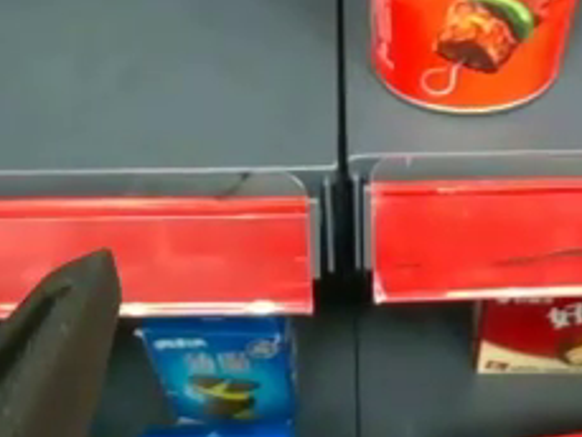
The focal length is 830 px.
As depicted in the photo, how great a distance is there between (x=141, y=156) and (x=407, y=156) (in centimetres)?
8.4

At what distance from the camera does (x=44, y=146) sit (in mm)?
279

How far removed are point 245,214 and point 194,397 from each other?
0.33 metres

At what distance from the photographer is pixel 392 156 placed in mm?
261

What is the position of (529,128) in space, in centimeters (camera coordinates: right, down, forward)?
(7.7, -2.9, 26.3)

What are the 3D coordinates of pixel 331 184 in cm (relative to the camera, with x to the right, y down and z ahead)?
(1.3, -1.0, 26.3)

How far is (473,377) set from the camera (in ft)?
1.98

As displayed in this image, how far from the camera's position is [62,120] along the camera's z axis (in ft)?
0.94

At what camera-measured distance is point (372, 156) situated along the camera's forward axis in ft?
0.86

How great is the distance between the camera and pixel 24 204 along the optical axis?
0.27 meters

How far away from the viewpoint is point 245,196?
0.27 meters

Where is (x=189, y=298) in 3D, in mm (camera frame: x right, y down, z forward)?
(-32, 26, 272)

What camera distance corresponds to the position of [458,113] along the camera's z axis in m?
0.27

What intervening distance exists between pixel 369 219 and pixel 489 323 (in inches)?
12.65

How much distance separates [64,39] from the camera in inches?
12.39
